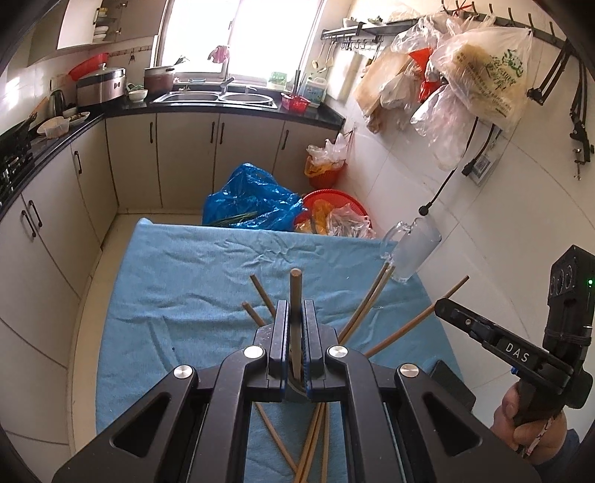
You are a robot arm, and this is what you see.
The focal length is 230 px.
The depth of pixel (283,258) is 478 mm.
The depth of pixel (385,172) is 874 mm.
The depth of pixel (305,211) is 769 mm.
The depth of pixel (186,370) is 66 mm.
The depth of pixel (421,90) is 559 mm.
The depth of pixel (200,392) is 62 mm.
